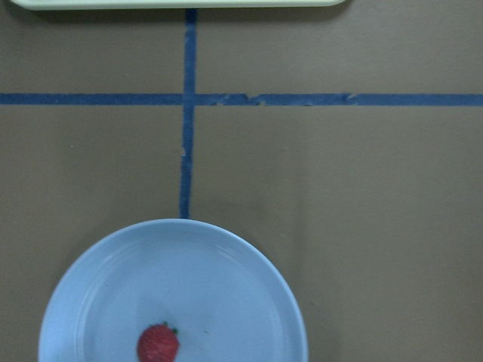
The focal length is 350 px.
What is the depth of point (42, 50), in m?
0.298
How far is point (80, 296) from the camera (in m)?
0.275
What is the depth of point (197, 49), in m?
0.293
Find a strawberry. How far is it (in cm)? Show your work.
Position in the image: (158, 343)
Edge pixels: (138, 342), (178, 342)
Size in the image = 178 - 138 = 40 px
True size: about 3.2 cm
Depth = focal length * true size / size in the image = 350 * 3.2 / 40 = 28.0 cm
